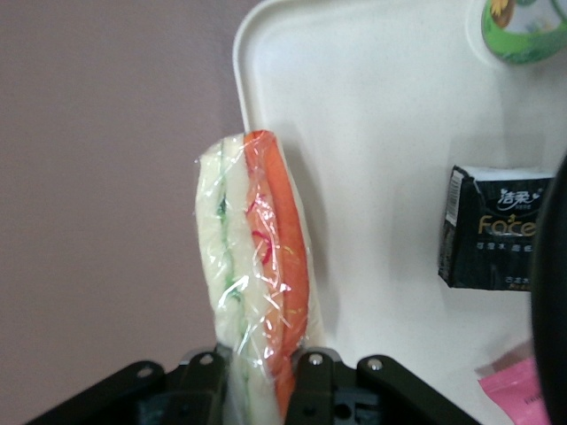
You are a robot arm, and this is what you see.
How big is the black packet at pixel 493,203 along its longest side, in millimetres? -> 72 mm
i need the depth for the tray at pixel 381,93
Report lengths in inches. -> 8.3 in
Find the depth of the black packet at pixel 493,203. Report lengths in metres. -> 0.192 m
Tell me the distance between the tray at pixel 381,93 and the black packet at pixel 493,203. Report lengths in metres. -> 0.092 m
